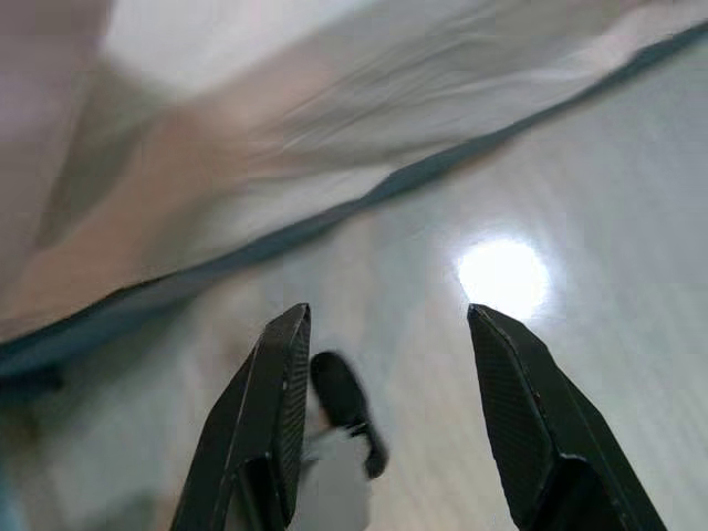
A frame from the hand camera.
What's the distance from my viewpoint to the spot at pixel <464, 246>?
About 64.3 centimeters

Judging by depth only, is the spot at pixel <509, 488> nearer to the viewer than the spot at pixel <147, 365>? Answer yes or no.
Yes

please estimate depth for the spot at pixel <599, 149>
About 63.1 centimeters

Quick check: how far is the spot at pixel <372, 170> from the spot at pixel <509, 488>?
About 29.0 centimeters

